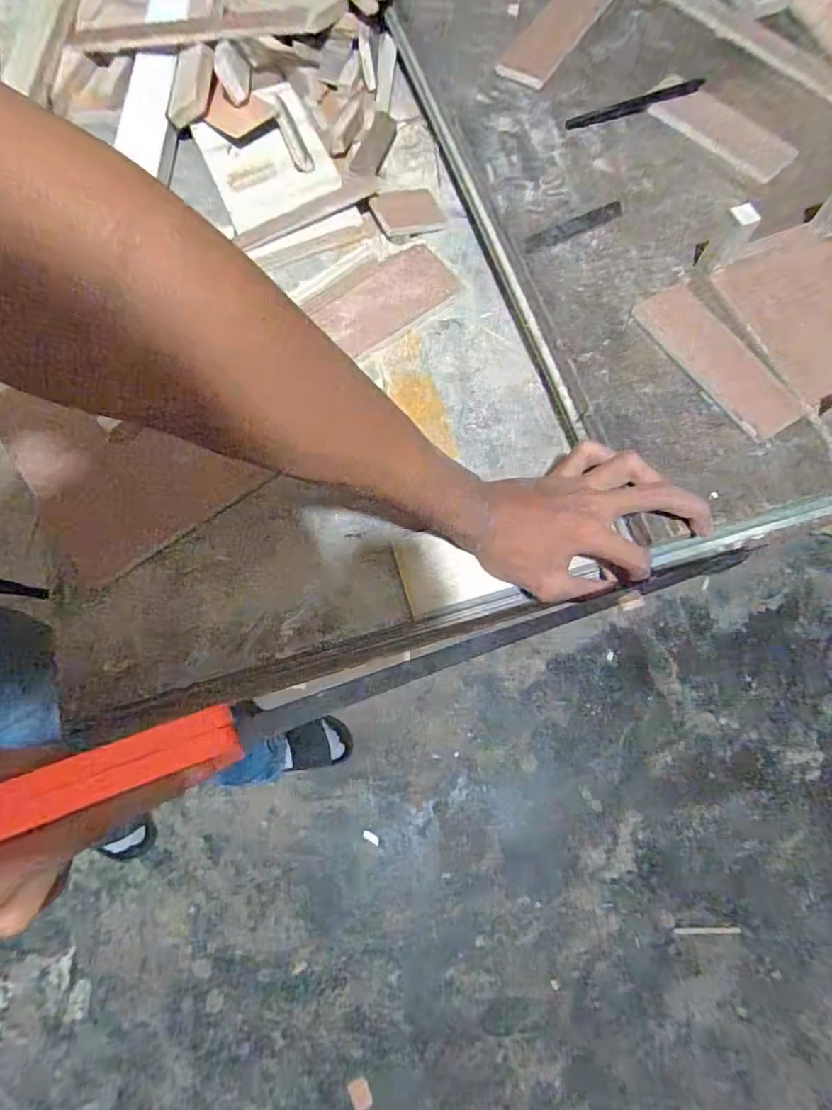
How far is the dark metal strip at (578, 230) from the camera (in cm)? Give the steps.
Endpoints: (524, 247), (621, 209)
Physical size ~ 9.1 cm
Apparent size = sqrt((621 - 524)**2 + (247 - 209)**2) = 104 px
Focal length ~ 530 px
Distance = focal length * physical size / apparent size = 530 * 9.1 / 104 = 46.4 cm
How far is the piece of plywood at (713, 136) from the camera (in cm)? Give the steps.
Endpoints: (660, 102), (776, 176)
Physical size ~ 12.8 cm
Apparent size = sqrt((776 - 660)**2 + (176 - 102)**2) = 138 px
Distance = focal length * physical size / apparent size = 530 * 12.8 / 138 = 49.2 cm
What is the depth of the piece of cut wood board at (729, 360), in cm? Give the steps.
Endpoints: (653, 295), (783, 430)
Physical size ~ 14.6 cm
Apparent size = sqrt((783 - 653)**2 + (430 - 295)**2) = 187 px
Distance = focal length * physical size / apparent size = 530 * 14.6 / 187 = 41.4 cm
